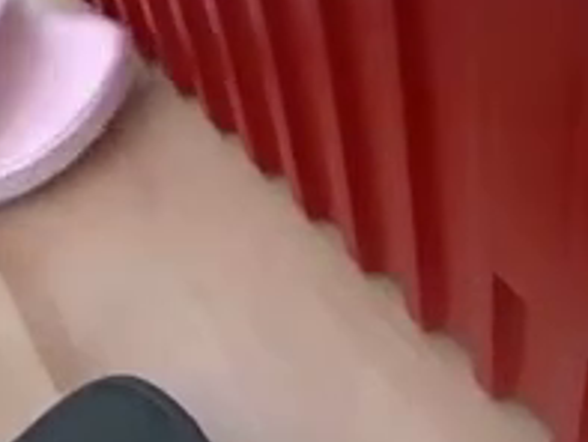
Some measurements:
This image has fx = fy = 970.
[INFO] distance from camera to point (234, 330) (centimetres): 32.5
[INFO] distance from camera to point (374, 94) (centimetres): 24.7
[INFO] distance from camera to point (395, 338) (centimetres): 31.1
[INFO] distance from camera to point (270, 279) (centimetres): 33.6
[INFO] distance from camera to point (183, 28) (centimetres): 34.6
[INFO] distance from camera to point (267, 374) (centimetres): 31.0
[INFO] distance from camera to point (461, 276) (centimetres): 26.5
